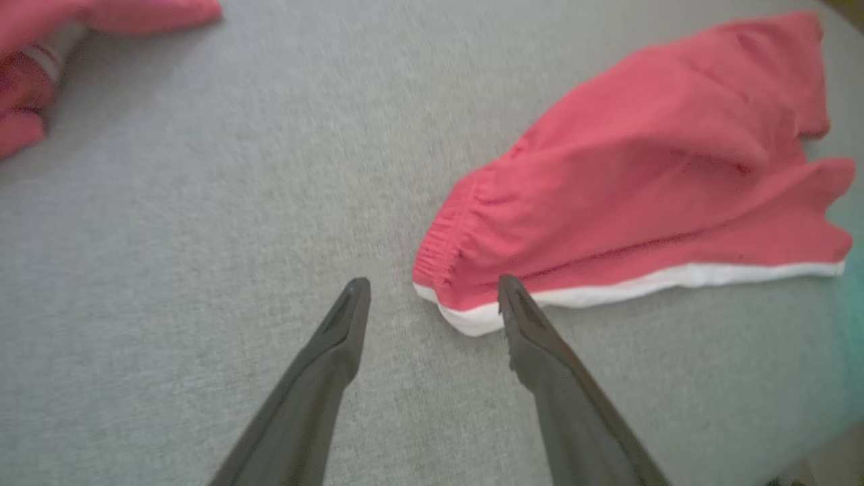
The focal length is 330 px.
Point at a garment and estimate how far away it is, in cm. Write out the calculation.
Location: (640, 189)
Edge pixels: (607, 70), (645, 293)
Size in pixels = √((645 - 607)² + (293 - 70)²) = 226 px
Real size ≈ 11.3 cm
Distance from the camera = focal length × real size / size in pixels = 330 × 11.3 / 226 = 16.5 cm
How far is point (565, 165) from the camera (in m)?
0.127
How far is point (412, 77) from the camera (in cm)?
20.3
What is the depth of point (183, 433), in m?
0.128
